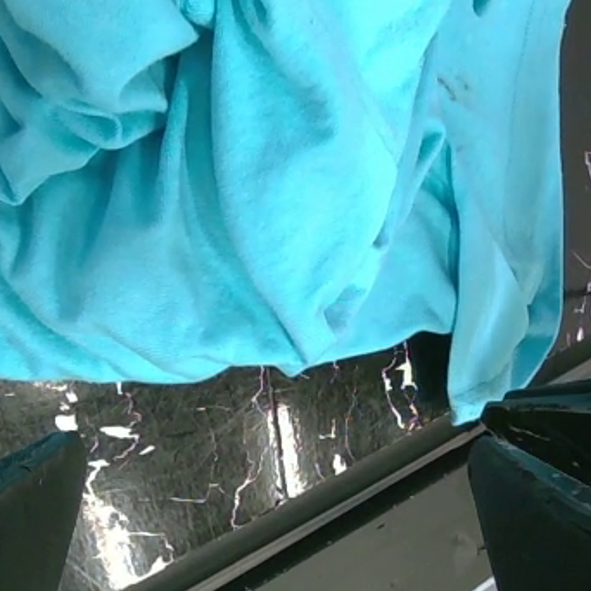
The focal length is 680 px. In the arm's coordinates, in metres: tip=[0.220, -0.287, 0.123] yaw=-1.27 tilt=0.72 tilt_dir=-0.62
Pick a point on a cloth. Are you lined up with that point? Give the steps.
Cloth: at (166, 161)
Where the gripper would land if lowered vertically: (144, 344)
Error right in the picture ≈ 0.008 m
Error up in the picture ≈ 0.053 m
Picture right, in the arm's axes = (cos(yaw), sin(yaw)) = (cos(-1.27), sin(-1.27)) = (0.296, -0.955)
Picture up, in the arm's axes = (-sin(yaw), cos(yaw)) = (0.955, 0.296)
Move = error right · picture right + error up · picture up = 0.008 · (0.296, -0.955) + 0.053 · (0.955, 0.296) = (0.053, 0.008) m
Goal = tip + move = (0.220, -0.287) + (0.053, 0.008) = (0.273, -0.279) m
Distance to move = √(0.053² + 0.008²) = 0.054 m
Lined up (within 0.02 m)? 0.054 ≥ 0.02, so no
